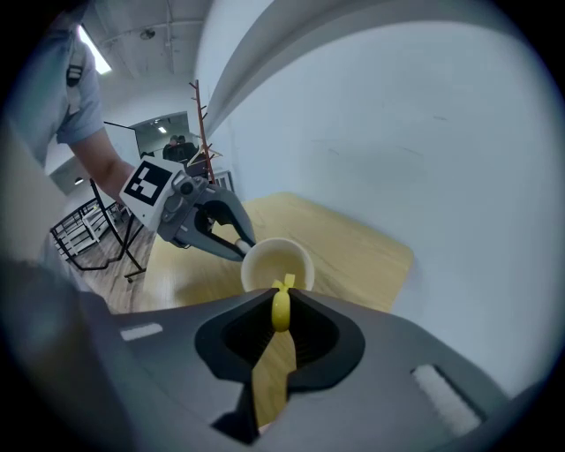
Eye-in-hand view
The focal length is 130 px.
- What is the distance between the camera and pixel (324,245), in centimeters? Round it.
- It's about 31 centimeters away.
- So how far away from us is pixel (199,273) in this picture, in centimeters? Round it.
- Pixel (199,273) sits about 25 centimeters away.
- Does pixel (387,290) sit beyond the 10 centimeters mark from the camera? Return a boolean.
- true
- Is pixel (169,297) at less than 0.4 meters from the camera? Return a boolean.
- true
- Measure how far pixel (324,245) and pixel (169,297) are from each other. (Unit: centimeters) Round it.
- About 36 centimeters.
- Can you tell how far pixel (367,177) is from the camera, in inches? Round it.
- Pixel (367,177) sits about 13 inches away.
